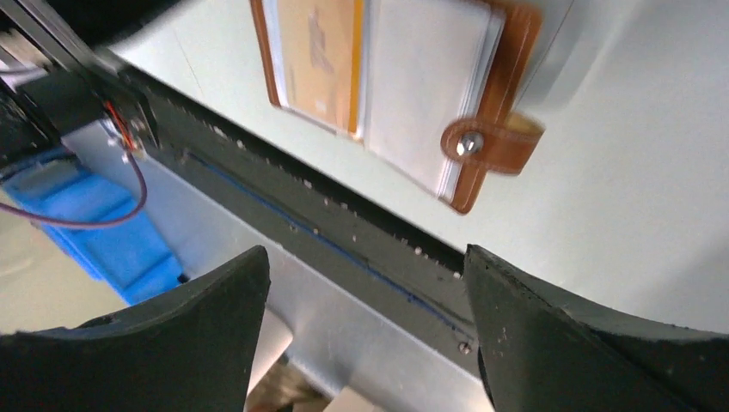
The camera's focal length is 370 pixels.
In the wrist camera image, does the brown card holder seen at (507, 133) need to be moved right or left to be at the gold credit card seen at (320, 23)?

left

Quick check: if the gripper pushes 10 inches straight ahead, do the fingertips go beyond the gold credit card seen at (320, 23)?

yes

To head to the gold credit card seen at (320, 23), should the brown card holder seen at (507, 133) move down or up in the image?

up

